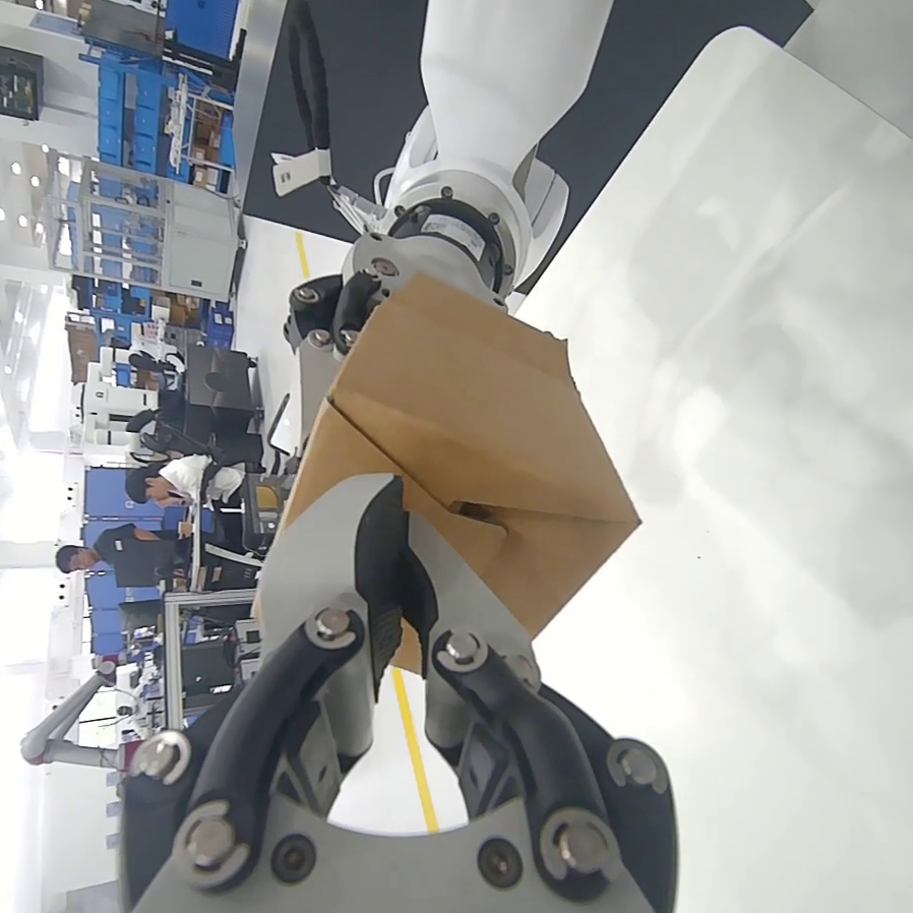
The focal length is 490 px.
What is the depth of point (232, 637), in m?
3.41
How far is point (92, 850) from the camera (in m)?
4.69
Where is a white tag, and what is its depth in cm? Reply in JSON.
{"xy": [454, 229], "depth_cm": 21.4}
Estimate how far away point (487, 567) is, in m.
0.15
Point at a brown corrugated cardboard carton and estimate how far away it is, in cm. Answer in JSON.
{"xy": [454, 397], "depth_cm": 13.5}
